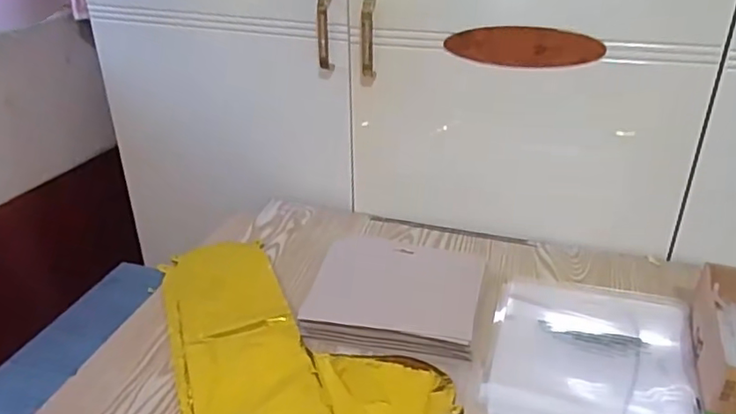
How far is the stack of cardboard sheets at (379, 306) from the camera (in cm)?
70.6
